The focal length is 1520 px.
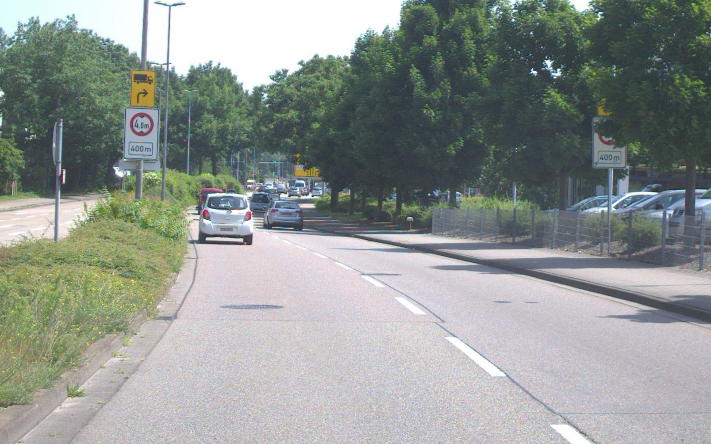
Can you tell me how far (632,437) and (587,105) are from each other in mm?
33740

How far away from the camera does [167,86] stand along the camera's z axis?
36.8m

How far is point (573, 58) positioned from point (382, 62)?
33.5m

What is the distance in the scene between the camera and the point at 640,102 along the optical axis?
109 feet

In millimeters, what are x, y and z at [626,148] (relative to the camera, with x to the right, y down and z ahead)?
(6672, -1791, 37299)

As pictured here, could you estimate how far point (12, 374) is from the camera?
31.3 ft

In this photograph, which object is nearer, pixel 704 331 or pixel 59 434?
pixel 59 434

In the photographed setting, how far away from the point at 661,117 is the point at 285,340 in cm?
1840

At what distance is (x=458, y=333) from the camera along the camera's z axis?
16.9 meters

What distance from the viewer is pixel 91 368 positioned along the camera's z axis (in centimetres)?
1167

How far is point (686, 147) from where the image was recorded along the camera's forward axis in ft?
107

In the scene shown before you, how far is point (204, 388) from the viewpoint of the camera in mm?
11922

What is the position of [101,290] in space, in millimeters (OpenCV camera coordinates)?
(-2573, 688, 15388)

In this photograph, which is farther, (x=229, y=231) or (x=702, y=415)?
(x=229, y=231)

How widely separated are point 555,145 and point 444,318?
26.1 metres

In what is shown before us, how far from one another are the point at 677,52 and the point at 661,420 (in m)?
23.3

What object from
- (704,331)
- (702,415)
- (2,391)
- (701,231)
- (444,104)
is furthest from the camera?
(444,104)

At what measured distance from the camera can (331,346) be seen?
1525 centimetres

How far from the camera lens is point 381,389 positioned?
12000 mm

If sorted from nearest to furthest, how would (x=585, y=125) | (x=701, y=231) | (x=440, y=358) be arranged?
(x=440, y=358) < (x=701, y=231) < (x=585, y=125)

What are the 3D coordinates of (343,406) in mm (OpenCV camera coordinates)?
(-86, 1348, 11160)

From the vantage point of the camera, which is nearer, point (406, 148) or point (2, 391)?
point (2, 391)

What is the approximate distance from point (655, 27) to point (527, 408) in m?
22.5
